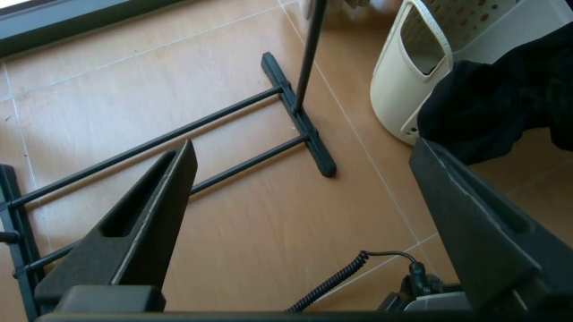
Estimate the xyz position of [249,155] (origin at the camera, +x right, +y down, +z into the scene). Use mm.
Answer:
(-91, -12, 770)

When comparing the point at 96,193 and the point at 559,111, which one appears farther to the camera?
the point at 96,193

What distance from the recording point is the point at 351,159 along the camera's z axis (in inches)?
31.12

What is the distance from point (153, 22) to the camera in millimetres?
848

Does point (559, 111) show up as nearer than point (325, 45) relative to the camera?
Yes

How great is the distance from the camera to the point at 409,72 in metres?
0.58

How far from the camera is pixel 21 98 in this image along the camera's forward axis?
2.485 feet

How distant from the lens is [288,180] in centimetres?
76.1

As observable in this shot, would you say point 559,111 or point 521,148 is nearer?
point 559,111

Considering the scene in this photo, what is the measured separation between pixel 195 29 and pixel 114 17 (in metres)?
0.23

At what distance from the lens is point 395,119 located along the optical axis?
727 millimetres

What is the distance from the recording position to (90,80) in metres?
0.79

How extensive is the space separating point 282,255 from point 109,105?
59.6 centimetres

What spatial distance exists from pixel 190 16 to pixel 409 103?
665 millimetres

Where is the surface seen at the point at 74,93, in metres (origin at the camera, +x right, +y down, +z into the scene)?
(-0.556, -0.176, 0.773)

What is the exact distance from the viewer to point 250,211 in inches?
28.83

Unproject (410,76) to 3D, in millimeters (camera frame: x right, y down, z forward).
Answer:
(251, -166, 582)

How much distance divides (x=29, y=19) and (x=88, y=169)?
0.45 m

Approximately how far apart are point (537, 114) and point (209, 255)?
0.72 meters

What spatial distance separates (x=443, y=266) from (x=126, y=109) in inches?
35.96

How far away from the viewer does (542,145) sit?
2.771ft
